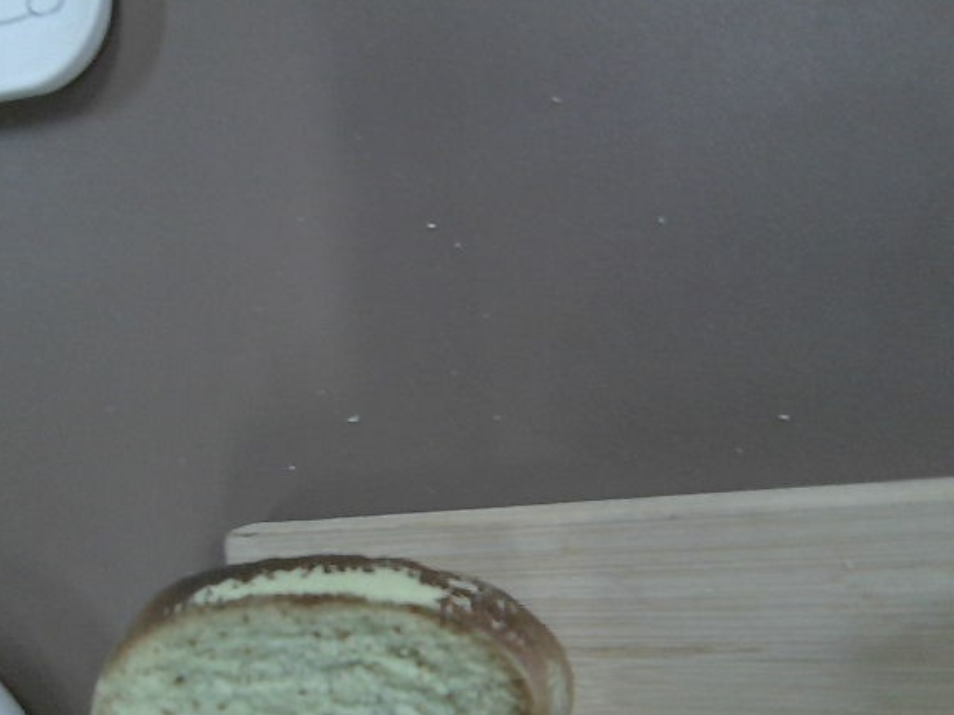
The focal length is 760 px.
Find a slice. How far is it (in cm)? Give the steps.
Location: (322, 661)
Opposite edges: (109, 662), (565, 662)
Apparent size = 565 − 109 = 456 px
Actual size ≈ 9.7 cm
Distance from the camera = focal length × actual size / apparent size = 760 × 9.7 / 456 = 16.2 cm
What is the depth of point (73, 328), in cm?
29.7
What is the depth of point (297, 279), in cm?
26.6
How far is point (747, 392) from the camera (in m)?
0.22
